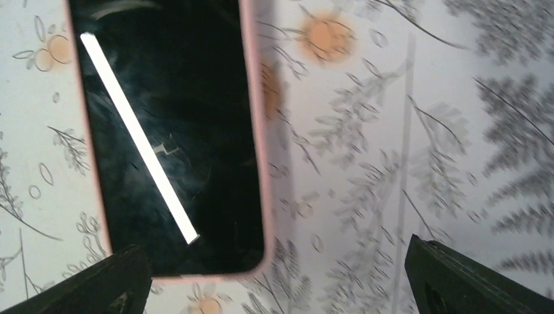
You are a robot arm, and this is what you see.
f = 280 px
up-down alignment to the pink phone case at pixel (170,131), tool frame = up by 3.2 cm
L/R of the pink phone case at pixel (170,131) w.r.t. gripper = left
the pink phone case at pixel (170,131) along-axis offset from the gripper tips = 3.7 cm
